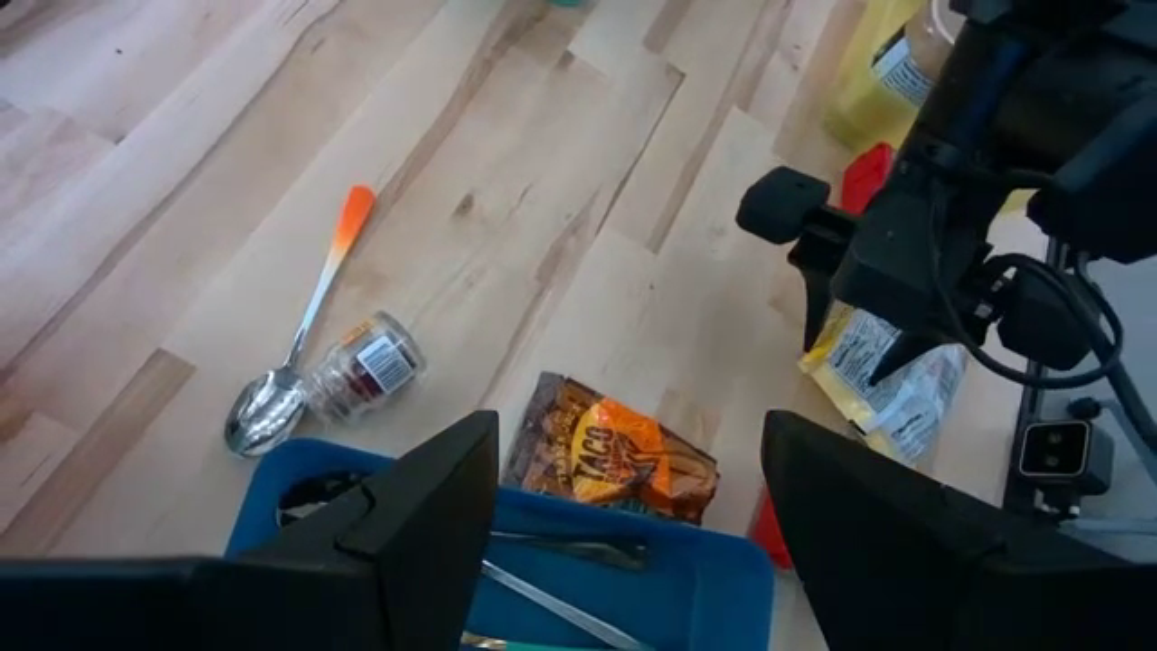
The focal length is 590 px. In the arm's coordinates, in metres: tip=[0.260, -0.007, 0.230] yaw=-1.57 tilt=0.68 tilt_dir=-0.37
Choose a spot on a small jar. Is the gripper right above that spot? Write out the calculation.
Small jar: at (375, 360)
Going straight down, the gripper lands at: (484, 480)
Offset right in the picture ≈ -0.063 m
Offset up in the picture ≈ 0.057 m
Picture right, in the arm's axes = (cos(yaw), sin(yaw)) = (cos(-1.57), sin(-1.57)) = (0.001, -1.000)
Picture up, in the arm's axes = (-sin(yaw), cos(yaw)) = (1.000, 0.001)
Move = offset right * picture right + offset up * picture up = -0.063 * (0.001, -1.000) + 0.057 * (1.000, 0.001) = (0.057, 0.063) m
Goal = tip + move = (0.260, -0.007) + (0.057, 0.063) = (0.317, 0.056) m
Length of the move = sqrt(0.057^2 + 0.063^2) = 0.085 m
Lined up (within 0.02 m)? 0.085 >= 0.02, so no
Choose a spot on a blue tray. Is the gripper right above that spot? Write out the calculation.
Blue tray: at (693, 604)
Going straight down, the gripper lands at: (484, 480)
Offset right in the picture ≈ 0.126 m
Offset up in the picture ≈ -0.072 m
Picture right, in the arm's axes = (cos(yaw), sin(yaw)) = (cos(-1.57), sin(-1.57)) = (0.001, -1.000)
Picture up, in the arm's axes = (-sin(yaw), cos(yaw)) = (1.000, 0.001)
Move = offset right * picture right + offset up * picture up = 0.126 * (0.001, -1.000) + (-0.072) * (1.000, 0.001) = (-0.072, -0.126) m
Goal = tip + move = (0.260, -0.007) + (-0.072, -0.126) = (0.188, -0.133) m
Length of the move = sqrt((-0.072)^2 + (-0.126)^2) = 0.145 m
Lined up (within 0.02 m)? 0.145 >= 0.02, so no
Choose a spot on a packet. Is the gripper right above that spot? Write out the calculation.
Packet: at (597, 454)
Going straight down, the gripper lands at: (484, 480)
Offset right in the picture ≈ 0.064 m
Offset up in the picture ≈ 0.014 m
Picture right, in the arm's axes = (cos(yaw), sin(yaw)) = (cos(-1.57), sin(-1.57)) = (0.001, -1.000)
Picture up, in the arm's axes = (-sin(yaw), cos(yaw)) = (1.000, 0.001)
Move = offset right * picture right + offset up * picture up = 0.064 * (0.001, -1.000) + 0.014 * (1.000, 0.001) = (0.014, -0.064) m
Goal = tip + move = (0.260, -0.007) + (0.014, -0.064) = (0.274, -0.071) m
Length of the move = sqrt(0.014^2 + (-0.064)^2) = 0.066 m
Lined up (within 0.02 m)? 0.066 >= 0.02, so no
